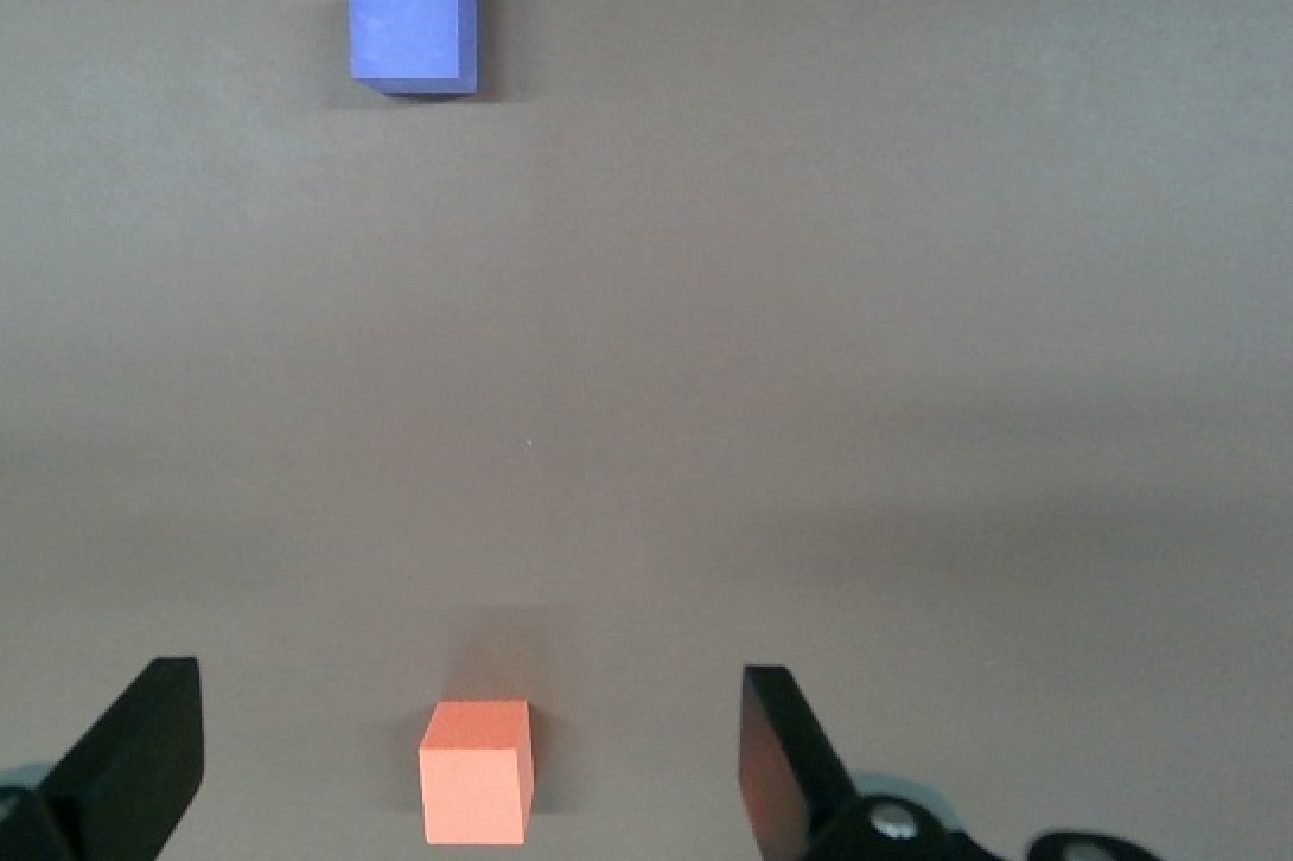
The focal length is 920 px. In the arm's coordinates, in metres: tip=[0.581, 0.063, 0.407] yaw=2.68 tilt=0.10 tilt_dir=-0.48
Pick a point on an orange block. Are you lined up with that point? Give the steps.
Orange block: at (480, 774)
Spot straight below the gripper: (582, 368)
Gap right in the picture ≈ -0.062 m
Gap up in the picture ≈ -0.240 m
Picture right, in the arm's axes = (cos(yaw), sin(yaw)) = (cos(2.68), sin(2.68)) = (-0.895, 0.445)
Picture up, in the arm's axes = (-sin(yaw), cos(yaw)) = (-0.445, -0.895)
Move = gap right × picture right + gap up × picture up = -0.062 × (-0.895, 0.445) + (-0.240) × (-0.445, -0.895) = (0.162, 0.187) m
New position = tip + move = (0.581, 0.063) + (0.162, 0.187) = (0.743, 0.250) m
Distance to move = √(0.162² + 0.187²) = 0.247 m
Lined up (within 0.02 m)? 0.247 ≥ 0.02, so no
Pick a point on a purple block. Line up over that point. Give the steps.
Purple block: at (411, 27)
Spot straight below the gripper: (582, 368)
Gap right in the picture ≈ -0.087 m
Gap up in the picture ≈ 0.193 m
Picture right, in the arm's axes = (cos(yaw), sin(yaw)) = (cos(2.68), sin(2.68)) = (-0.895, 0.445)
Picture up, in the arm's axes = (-sin(yaw), cos(yaw)) = (-0.445, -0.895)
Move = gap right × picture right + gap up × picture up = -0.087 × (-0.895, 0.445) + 0.193 × (-0.445, -0.895) = (-0.008, -0.211) m
New position = tip + move = (0.581, 0.063) + (-0.008, -0.211) = (0.573, -0.148) m
Distance to move = √((-0.008)² + (-0.211)²) = 0.211 m
Lined up already (within 0.02 m)? 0.211 ≥ 0.02, so no
